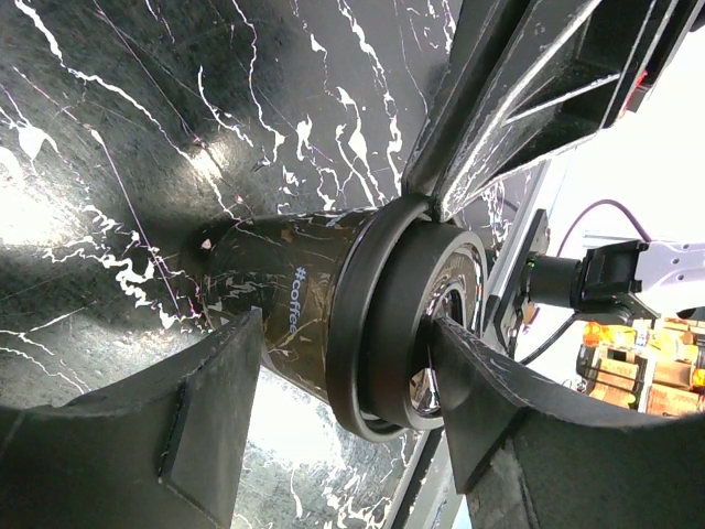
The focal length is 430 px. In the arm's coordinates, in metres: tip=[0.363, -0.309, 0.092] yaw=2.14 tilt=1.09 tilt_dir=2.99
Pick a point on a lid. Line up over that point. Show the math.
Lid: pixel (402, 320)
Spot straight below the gripper: (348, 324)
Offset right in the picture: about -0.011 m, ignoring height (the point only appears right of the landing spot because of the viewpoint)
Offset up in the picture: about 0.008 m
Picture right, in the arm's axes = (cos(yaw), sin(yaw)) = (cos(2.14), sin(2.14)) = (-0.539, 0.842)
Picture up, in the arm's axes = (-sin(yaw), cos(yaw)) = (-0.842, -0.539)
Move = offset right * picture right + offset up * picture up = -0.011 * (-0.539, 0.842) + 0.008 * (-0.842, -0.539) = (-0.001, -0.014) m
Target = tip + move = (0.363, -0.309) + (-0.001, -0.014) = (0.362, -0.323) m
Length of the move = sqrt((-0.001)^2 + (-0.014)^2) = 0.014 m
Lined up before moving (within 0.02 m)? 0.014 < 0.02, so yes
